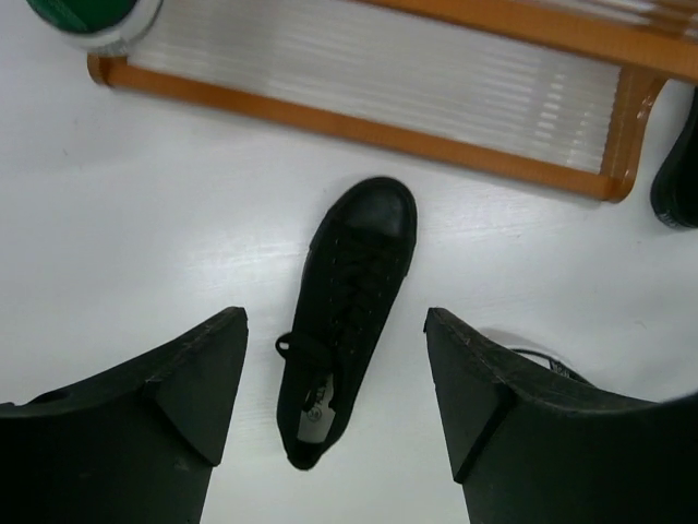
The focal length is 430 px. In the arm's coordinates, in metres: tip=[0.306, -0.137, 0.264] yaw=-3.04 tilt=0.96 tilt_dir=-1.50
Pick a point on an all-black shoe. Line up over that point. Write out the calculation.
All-black shoe: pixel (362, 248)
Going straight down, the gripper lands at: (336, 305)
Error right in the image ≈ 0.022 m
Error up in the image ≈ 0.047 m
Image right, in the arm's axes = (cos(yaw), sin(yaw)) = (cos(-3.04), sin(-3.04)) = (-0.995, -0.101)
Image up, in the arm's axes = (-sin(yaw), cos(yaw)) = (0.101, -0.995)
Move = error right × image right + error up × image up = 0.022 × (-0.995, -0.101) + 0.047 × (0.101, -0.995) = (-0.017, -0.049) m
Target = tip + move = (0.306, -0.137) + (-0.017, -0.049) = (0.289, -0.186) m
Length of the move = √((-0.017)² + (-0.049)²) = 0.052 m
Lined up before the move (within 0.02 m)? 0.052 ≥ 0.02, so no
